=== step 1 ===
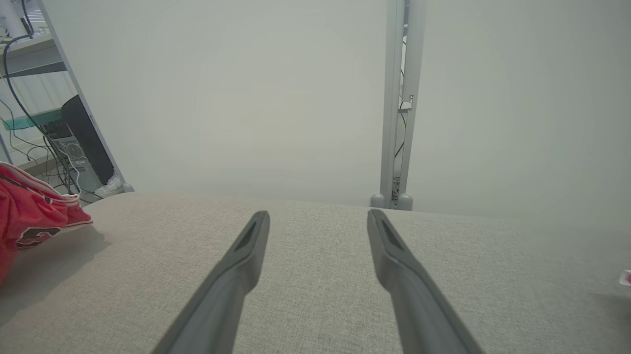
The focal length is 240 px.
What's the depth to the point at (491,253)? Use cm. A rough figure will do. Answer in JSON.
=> {"estimate_cm": 29}
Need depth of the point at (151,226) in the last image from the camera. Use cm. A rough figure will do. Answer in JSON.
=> {"estimate_cm": 41}
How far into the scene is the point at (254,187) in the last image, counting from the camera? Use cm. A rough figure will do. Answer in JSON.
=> {"estimate_cm": 81}
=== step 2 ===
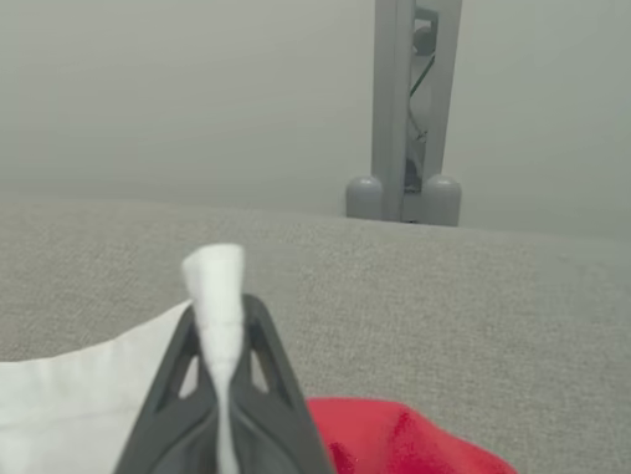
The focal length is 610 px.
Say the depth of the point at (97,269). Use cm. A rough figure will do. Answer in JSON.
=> {"estimate_cm": 32}
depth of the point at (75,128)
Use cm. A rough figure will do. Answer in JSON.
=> {"estimate_cm": 69}
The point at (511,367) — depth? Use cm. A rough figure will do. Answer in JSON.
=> {"estimate_cm": 26}
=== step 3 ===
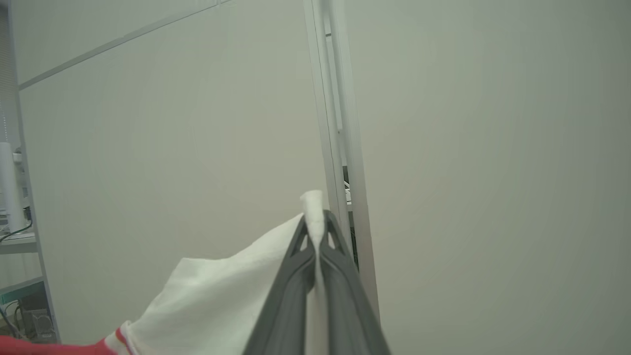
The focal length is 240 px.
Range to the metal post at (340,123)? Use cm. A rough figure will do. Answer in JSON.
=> {"estimate_cm": 48}
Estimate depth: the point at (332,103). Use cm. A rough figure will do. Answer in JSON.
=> {"estimate_cm": 48}
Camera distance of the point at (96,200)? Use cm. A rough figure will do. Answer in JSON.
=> {"estimate_cm": 62}
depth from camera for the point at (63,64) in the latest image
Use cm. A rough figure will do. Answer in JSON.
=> {"estimate_cm": 59}
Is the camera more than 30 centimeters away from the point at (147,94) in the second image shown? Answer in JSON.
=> {"estimate": true}
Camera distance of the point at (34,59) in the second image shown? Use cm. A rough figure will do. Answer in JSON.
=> {"estimate_cm": 64}
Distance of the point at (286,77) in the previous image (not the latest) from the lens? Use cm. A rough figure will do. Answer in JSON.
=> {"estimate_cm": 62}
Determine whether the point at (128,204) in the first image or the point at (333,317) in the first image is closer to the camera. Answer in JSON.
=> {"estimate": "point at (333,317) in the first image"}
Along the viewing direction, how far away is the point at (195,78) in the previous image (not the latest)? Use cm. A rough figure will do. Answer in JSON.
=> {"estimate_cm": 63}
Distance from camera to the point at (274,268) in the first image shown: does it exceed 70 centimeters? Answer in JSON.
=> {"estimate": false}
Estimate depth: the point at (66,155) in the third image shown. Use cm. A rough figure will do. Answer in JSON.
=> {"estimate_cm": 61}
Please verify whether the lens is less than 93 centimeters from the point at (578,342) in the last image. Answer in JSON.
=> {"estimate": true}
